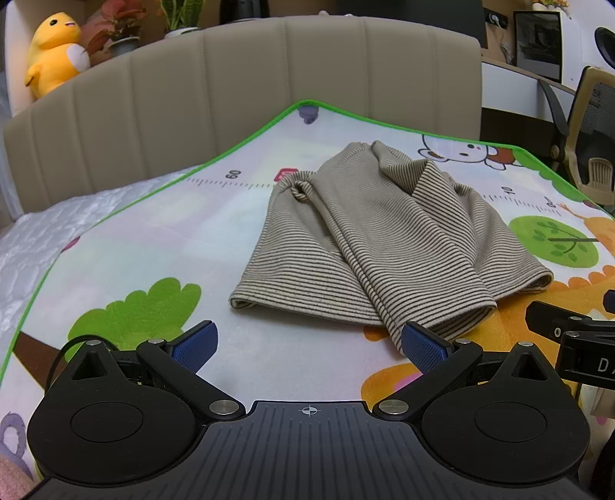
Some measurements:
Tell me the distance between the camera and the rumpled garment at (369, 246). (in centimeters)
Answer: 26.7
The green-edged play mat at (127, 246) or point (513, 343), farther from camera?
Answer: green-edged play mat at (127, 246)
How far are the rumpled garment at (369, 246) and the green-edged play mat at (127, 246) from each other? (in centimeters)
Answer: 31.8
Point (502, 46) closer than 200 cm to the lens?
Answer: Yep
Point (71, 185) or point (240, 282), which one's closer?
Answer: point (240, 282)
Is point (315, 393) nearer the camera than point (93, 238) is?
Answer: Yep
Estimate the distance from the camera to point (504, 103). (in centimeters)
Answer: 68.4
